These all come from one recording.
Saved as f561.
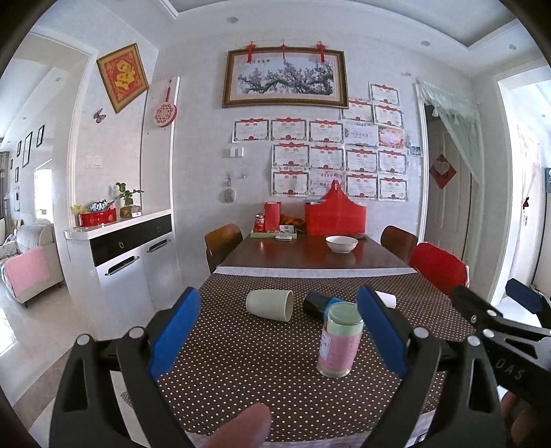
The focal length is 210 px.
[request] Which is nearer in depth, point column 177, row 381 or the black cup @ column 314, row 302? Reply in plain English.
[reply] Comparing how far point column 177, row 381 and the black cup @ column 314, row 302 are from the camera, the nearer is point column 177, row 381.
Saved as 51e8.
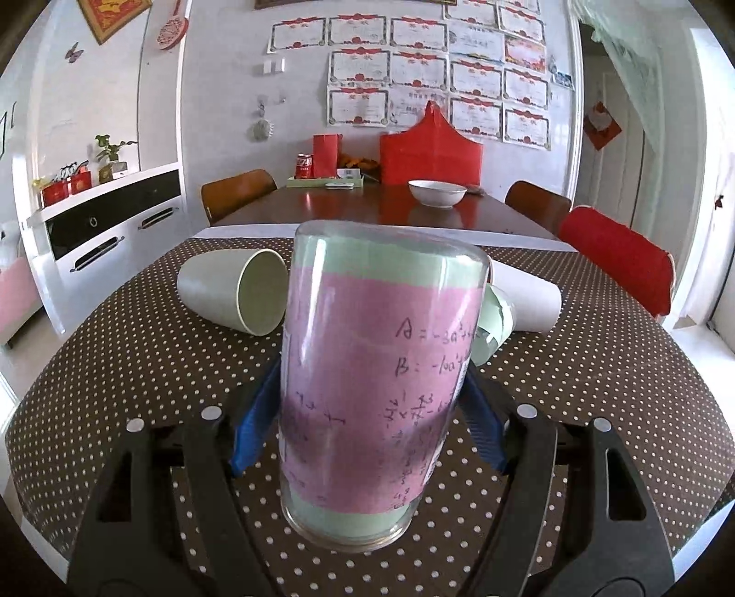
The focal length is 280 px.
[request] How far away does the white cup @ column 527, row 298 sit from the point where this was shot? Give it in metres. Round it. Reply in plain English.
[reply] The estimated depth of the white cup @ column 527, row 298 from the camera is 0.2 metres.
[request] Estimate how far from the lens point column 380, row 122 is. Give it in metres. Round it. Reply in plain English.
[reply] The image puts point column 380, row 122 at a depth of 1.2 metres.
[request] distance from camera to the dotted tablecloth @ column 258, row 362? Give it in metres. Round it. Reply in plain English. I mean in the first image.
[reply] The camera is separated from the dotted tablecloth @ column 258, row 362 by 0.4 metres.
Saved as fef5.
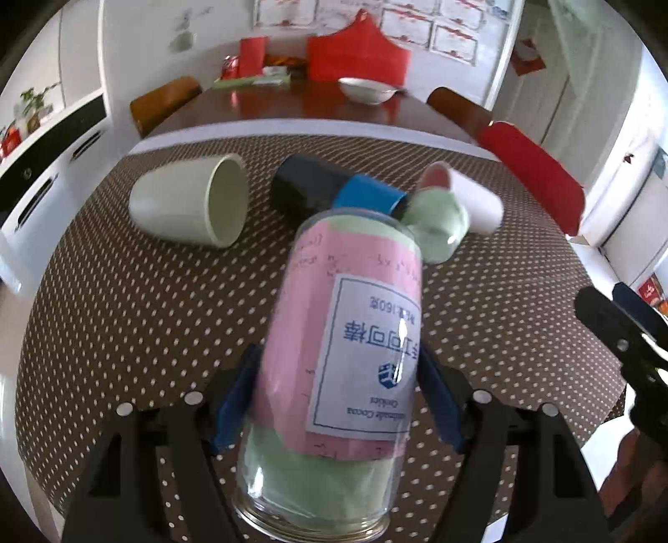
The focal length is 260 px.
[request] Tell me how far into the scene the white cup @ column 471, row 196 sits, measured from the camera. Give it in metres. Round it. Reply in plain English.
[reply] From where the picture was taken, the white cup @ column 471, row 196 is about 0.2 metres away.
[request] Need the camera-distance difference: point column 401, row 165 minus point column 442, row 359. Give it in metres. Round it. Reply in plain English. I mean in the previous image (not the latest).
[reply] Point column 401, row 165 is farther from the camera than point column 442, row 359 by 1.0 metres.
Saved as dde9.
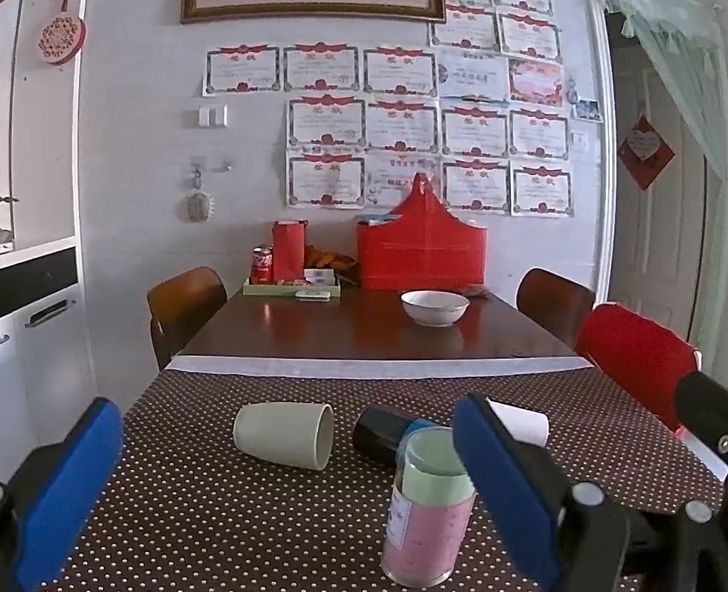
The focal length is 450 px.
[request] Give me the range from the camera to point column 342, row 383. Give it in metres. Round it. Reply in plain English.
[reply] The estimated depth of point column 342, row 383 from the camera is 0.8 metres.
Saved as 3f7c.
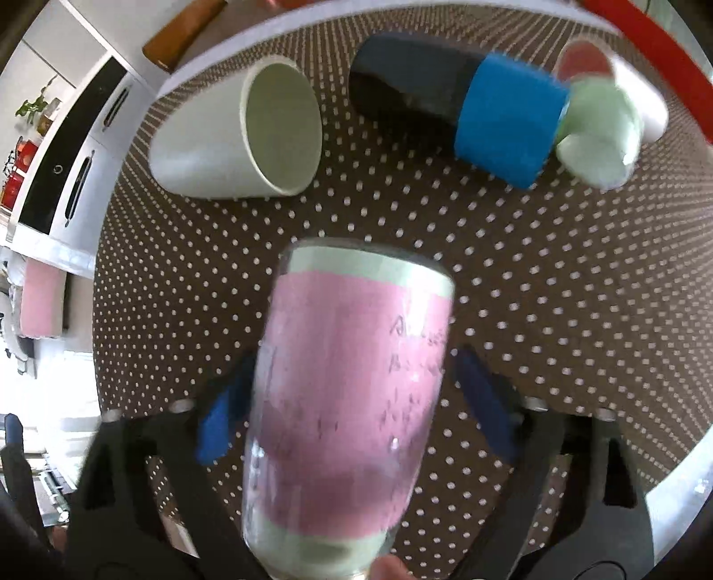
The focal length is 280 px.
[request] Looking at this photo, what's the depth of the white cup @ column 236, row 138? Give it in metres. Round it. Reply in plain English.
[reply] The white cup @ column 236, row 138 appears at a camera distance of 0.1 metres.
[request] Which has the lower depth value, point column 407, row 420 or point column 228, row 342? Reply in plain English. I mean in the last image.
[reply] Between point column 407, row 420 and point column 228, row 342, the lens is nearest to point column 407, row 420.
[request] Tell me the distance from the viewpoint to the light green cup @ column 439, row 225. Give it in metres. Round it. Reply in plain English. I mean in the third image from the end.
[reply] Measured from the camera, the light green cup @ column 439, row 225 is 0.2 metres away.
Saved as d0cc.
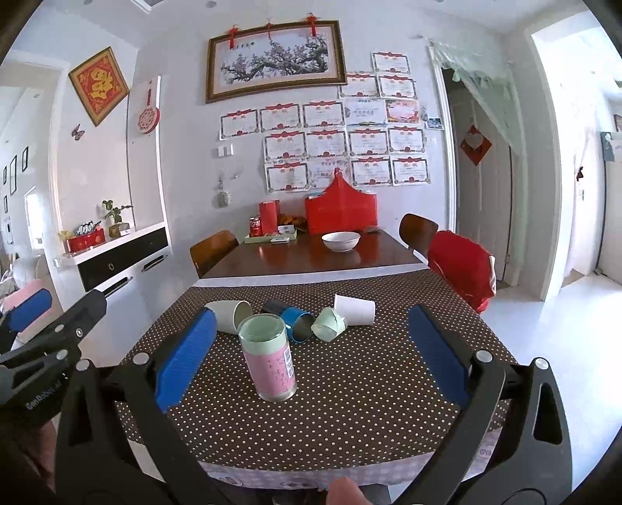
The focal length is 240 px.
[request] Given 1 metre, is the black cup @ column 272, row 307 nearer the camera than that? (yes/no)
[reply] yes
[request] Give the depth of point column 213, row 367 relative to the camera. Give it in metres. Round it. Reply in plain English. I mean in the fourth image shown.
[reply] Looking through the camera, point column 213, row 367 is about 0.8 metres away.
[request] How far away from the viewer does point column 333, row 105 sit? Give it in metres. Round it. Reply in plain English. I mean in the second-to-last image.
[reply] From where the picture was taken, point column 333, row 105 is about 0.2 metres away.
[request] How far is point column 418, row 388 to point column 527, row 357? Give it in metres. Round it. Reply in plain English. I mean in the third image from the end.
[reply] From point column 418, row 388 to point column 527, row 357 it is 0.3 metres.
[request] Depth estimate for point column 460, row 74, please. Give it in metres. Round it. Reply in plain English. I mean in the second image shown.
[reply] Point column 460, row 74 appears at a camera distance of 1.0 metres.
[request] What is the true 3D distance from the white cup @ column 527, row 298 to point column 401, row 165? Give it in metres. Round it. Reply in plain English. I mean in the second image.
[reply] The 3D distance between the white cup @ column 527, row 298 and point column 401, row 165 comes to 1.0 metres.
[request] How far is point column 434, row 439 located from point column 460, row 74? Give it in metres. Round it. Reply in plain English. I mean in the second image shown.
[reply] The distance from point column 434, row 439 to point column 460, row 74 is 1.5 metres.
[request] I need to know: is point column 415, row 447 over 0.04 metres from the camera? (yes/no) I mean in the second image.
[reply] yes
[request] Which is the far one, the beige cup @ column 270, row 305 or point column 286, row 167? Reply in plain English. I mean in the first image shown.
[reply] Of the two, the beige cup @ column 270, row 305 and point column 286, row 167, the farther is point column 286, row 167.
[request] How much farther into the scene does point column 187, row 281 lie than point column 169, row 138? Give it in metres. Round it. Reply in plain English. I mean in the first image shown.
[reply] The depth offset of point column 187, row 281 relative to point column 169, row 138 is 0.3 metres.
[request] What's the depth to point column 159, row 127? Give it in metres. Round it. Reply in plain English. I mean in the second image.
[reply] Point column 159, row 127 lies at roughly 1.1 metres from the camera.
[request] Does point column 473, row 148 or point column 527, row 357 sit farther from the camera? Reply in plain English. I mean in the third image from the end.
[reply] Comparing how far point column 473, row 148 and point column 527, row 357 are from the camera, the farther is point column 473, row 148.
